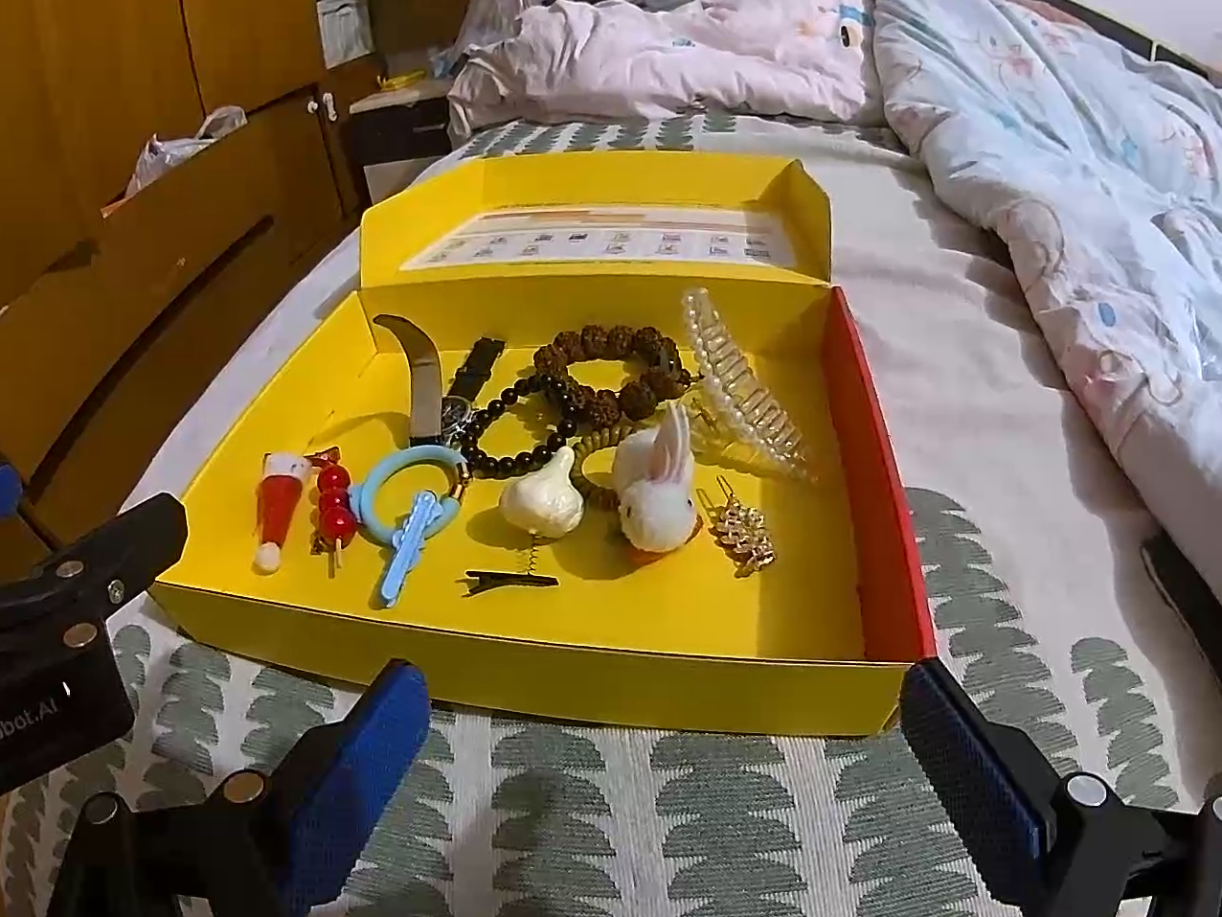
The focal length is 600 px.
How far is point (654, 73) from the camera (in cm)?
70.2
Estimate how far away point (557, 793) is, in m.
0.197
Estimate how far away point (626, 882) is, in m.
0.176
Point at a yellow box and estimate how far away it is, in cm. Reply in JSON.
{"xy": [808, 644], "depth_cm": 22.5}
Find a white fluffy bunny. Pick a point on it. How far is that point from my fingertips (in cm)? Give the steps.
Where the fingertips would meet: at (669, 665), depth ≈ 12.9 cm
White fluffy bunny: at (654, 462), depth ≈ 22.3 cm
Forward = object depth - fingertip depth = 22.3 - 12.9 = 9.4 cm
Right of the fingertips ≈ -0.5 cm
Down from the fingertips ≈ -5.1 cm
Straight-line distance = √(forward² + right² + down²) = √(9.4² + (-0.5)² + (-5.1)²) = 10.7 cm
